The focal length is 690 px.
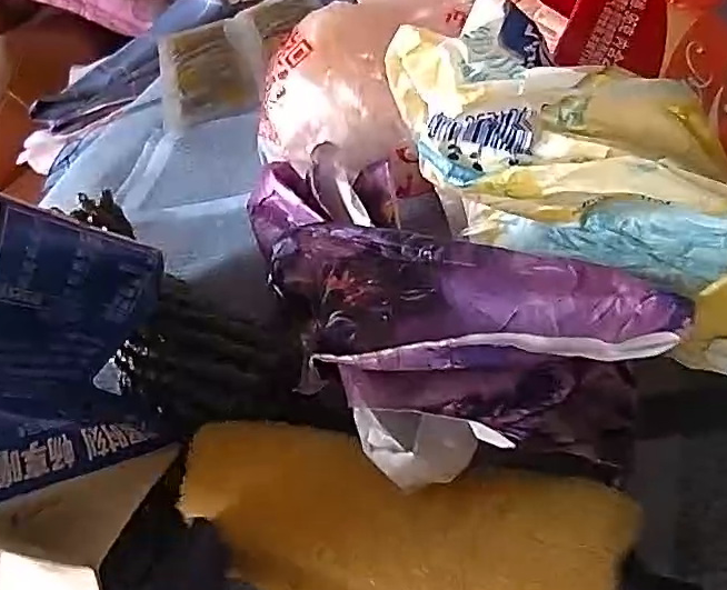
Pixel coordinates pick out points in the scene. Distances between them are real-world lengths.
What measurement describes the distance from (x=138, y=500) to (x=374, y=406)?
6.3cm

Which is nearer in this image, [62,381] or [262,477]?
[262,477]

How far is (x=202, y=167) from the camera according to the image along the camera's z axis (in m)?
0.287

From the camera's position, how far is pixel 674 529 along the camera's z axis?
111mm

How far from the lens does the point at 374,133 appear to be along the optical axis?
17.9cm

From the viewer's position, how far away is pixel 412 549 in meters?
0.101

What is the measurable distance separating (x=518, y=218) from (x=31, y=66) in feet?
4.302

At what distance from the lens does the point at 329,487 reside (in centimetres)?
11.3

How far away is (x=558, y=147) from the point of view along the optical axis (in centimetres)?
12.0

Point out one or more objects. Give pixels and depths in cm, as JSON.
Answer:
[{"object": "yellow sponge", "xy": [422, 568], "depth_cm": 9.9}]

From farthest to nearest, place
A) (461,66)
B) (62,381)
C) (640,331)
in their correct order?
(62,381) > (461,66) > (640,331)

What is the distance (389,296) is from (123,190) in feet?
0.702

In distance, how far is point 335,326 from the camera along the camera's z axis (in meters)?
0.122

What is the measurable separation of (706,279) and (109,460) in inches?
4.78

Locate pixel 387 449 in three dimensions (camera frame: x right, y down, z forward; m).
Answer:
(0.004, 0.024, 0.106)

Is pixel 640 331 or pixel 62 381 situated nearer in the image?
pixel 640 331

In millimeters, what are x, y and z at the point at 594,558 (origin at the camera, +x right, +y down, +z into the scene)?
(34, 38, 92)

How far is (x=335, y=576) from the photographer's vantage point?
0.341 ft
